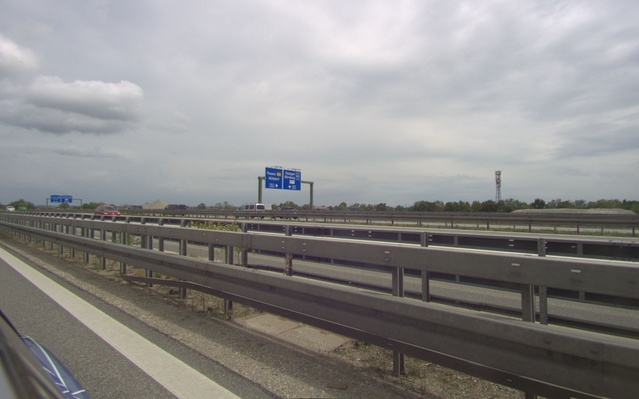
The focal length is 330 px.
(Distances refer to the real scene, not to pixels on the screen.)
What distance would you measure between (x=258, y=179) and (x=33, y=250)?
5050 centimetres

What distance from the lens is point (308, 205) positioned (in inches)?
2902

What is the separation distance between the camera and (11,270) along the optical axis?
25.8ft

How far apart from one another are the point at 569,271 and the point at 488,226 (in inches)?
462

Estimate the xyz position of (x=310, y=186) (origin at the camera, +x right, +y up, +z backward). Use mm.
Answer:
(-851, 2517, -73642)

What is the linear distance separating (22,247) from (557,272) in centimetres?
1824

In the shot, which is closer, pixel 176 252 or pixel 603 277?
pixel 603 277

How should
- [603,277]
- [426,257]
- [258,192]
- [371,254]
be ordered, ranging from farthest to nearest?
1. [258,192]
2. [371,254]
3. [426,257]
4. [603,277]

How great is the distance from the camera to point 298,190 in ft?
230

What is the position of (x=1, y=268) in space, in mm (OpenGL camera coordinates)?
(-7696, -1684, -8153)

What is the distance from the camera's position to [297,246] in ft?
41.4

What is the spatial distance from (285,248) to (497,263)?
6699 millimetres

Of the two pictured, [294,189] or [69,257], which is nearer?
[69,257]

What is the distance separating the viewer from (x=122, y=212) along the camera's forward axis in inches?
2182

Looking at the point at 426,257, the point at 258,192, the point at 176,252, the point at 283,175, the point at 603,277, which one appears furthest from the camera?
the point at 283,175

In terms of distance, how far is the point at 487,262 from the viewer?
28.6 feet

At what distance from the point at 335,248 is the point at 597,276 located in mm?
7331

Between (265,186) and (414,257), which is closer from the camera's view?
(414,257)

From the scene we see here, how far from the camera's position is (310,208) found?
7347 cm

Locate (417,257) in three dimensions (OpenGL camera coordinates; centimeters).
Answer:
(304, -170, -981)

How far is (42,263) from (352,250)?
918cm

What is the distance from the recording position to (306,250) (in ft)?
37.0

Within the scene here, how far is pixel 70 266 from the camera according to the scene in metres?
8.78
